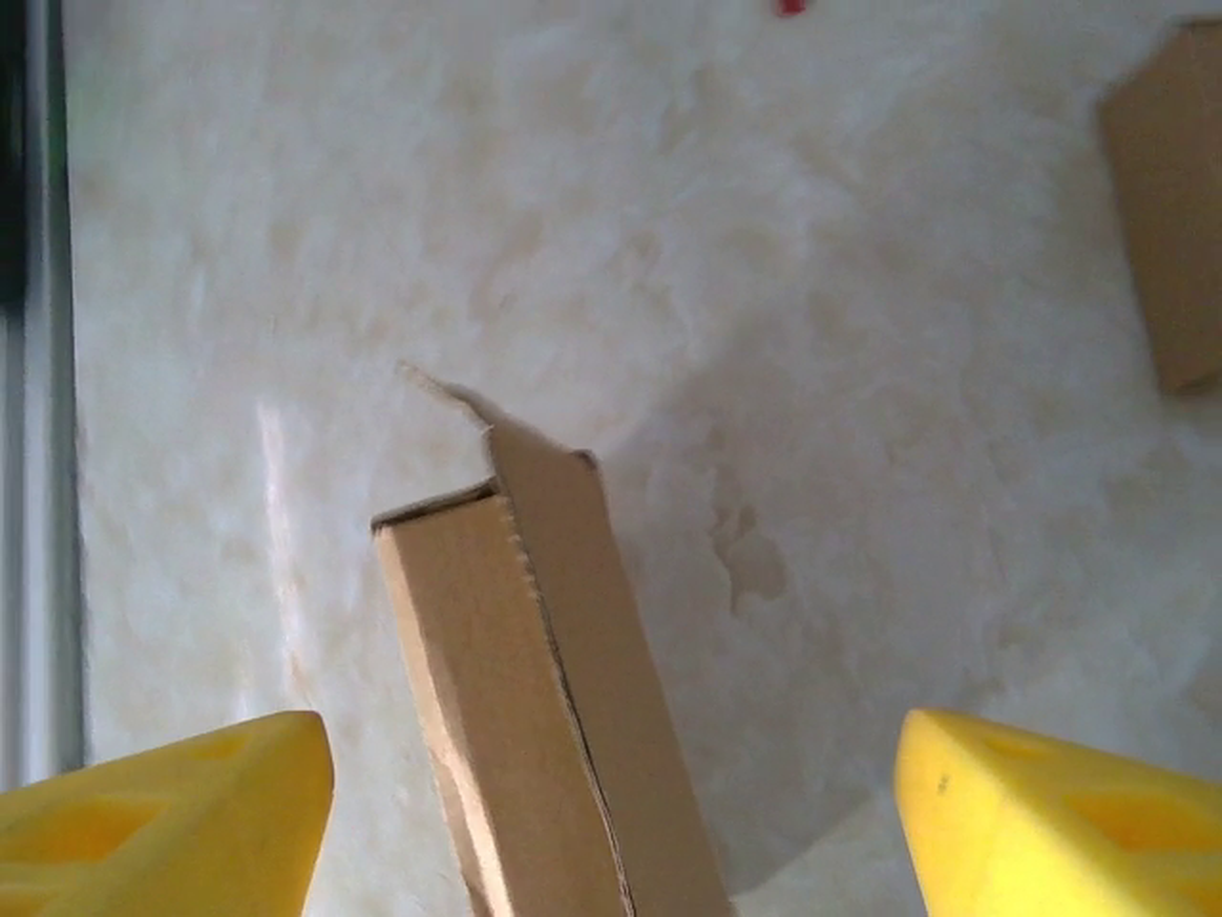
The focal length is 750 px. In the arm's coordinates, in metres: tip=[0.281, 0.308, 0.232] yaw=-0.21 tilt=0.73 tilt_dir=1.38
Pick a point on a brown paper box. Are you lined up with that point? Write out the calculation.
Brown paper box: pixel (1159, 119)
Going straight down, the gripper lands at: (619, 701)
Offset right in the picture: about 0.237 m
Offset up in the picture: about 0.240 m
Picture right, in the arm's axes = (cos(yaw), sin(yaw)) = (cos(-0.21), sin(-0.21)) = (0.978, -0.208)
Picture up, in the arm's axes = (-sin(yaw), cos(yaw)) = (0.208, 0.978)
Move = offset right * picture right + offset up * picture up = 0.237 * (0.978, -0.208) + 0.240 * (0.208, 0.978) = (0.282, 0.185) m
Target = tip + move = (0.281, 0.308) + (0.282, 0.185) = (0.563, 0.493) m
Distance to move = sqrt(0.282^2 + 0.185^2) = 0.337 m
Lined up (within 0.02 m)? 0.337 >= 0.02, so no
